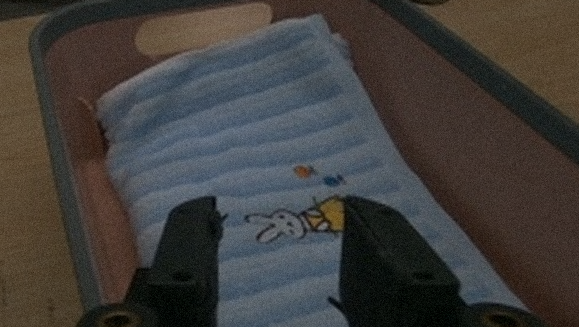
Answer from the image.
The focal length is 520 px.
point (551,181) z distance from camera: 0.225 metres.
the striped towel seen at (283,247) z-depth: 0.234 metres.
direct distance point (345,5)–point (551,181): 0.158 metres.
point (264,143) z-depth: 0.285 metres.
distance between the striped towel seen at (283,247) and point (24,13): 1.675 metres.
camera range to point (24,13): 1.590 metres.
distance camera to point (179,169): 0.269 metres.
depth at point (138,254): 0.246 metres.
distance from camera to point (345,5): 0.321 metres.
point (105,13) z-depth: 0.271 metres.
